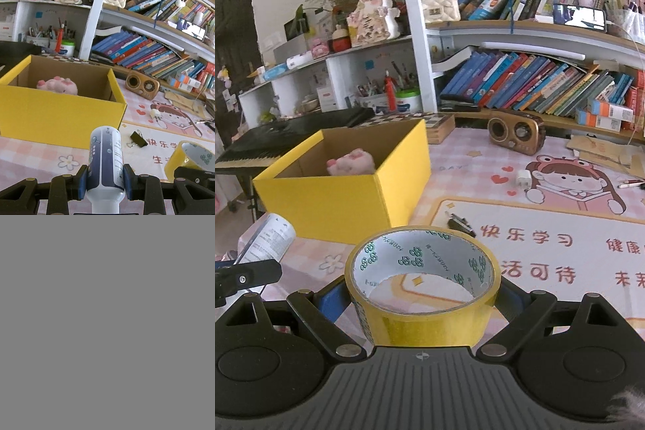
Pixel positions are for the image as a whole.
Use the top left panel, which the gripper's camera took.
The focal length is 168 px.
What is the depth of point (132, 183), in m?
0.099
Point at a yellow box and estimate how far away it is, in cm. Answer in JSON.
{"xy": [59, 112], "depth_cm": 27.5}
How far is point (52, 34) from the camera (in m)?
0.785
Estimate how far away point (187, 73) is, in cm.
81.9
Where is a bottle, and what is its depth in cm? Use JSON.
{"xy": [106, 161], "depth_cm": 13.0}
